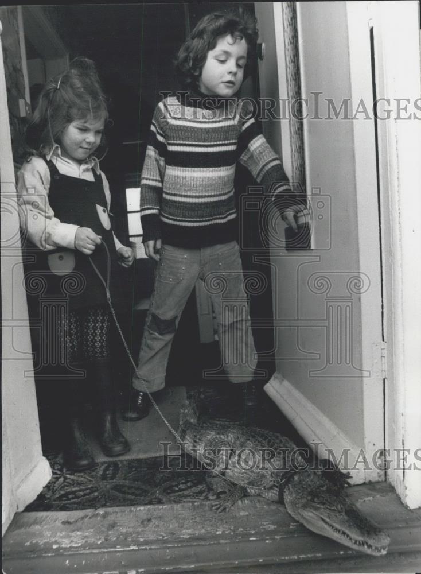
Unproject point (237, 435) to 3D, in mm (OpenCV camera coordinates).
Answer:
(99, 541, 1777)

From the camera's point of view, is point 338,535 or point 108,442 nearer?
point 338,535

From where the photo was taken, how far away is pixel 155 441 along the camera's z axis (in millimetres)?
1789

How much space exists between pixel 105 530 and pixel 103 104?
4.43 feet

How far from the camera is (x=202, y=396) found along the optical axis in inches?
68.3

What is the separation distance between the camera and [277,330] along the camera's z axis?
5.59 feet

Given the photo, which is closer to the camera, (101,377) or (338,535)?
(338,535)

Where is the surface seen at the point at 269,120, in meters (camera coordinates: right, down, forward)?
(0.19, -0.55, 1.60)

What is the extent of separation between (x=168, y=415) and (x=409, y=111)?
4.18 feet

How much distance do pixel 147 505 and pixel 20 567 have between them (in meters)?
0.41

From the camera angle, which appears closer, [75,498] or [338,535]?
[338,535]

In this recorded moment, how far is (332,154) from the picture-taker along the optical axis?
1.65 m

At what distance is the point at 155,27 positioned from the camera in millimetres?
1524

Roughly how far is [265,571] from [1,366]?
40.7 inches

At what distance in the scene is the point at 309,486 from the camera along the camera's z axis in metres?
1.57

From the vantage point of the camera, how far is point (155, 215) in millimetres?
1591

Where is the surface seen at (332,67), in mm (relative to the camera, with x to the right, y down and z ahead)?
(401, -722, 1607)

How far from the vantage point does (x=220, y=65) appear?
1.52m

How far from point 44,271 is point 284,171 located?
2.88 ft

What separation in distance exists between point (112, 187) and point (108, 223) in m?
0.12

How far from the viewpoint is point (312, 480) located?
63.0 inches
